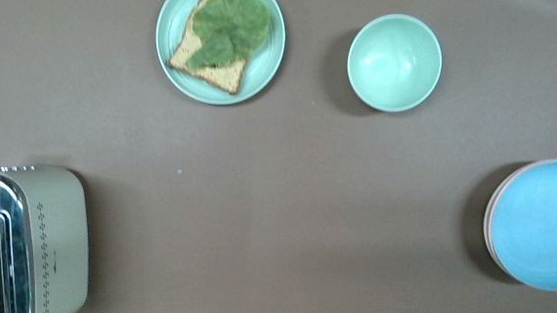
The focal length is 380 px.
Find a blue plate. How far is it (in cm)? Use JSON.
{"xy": [530, 225], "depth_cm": 59.0}
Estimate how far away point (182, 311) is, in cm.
65.1
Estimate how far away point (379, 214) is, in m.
0.618
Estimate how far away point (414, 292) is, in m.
0.629
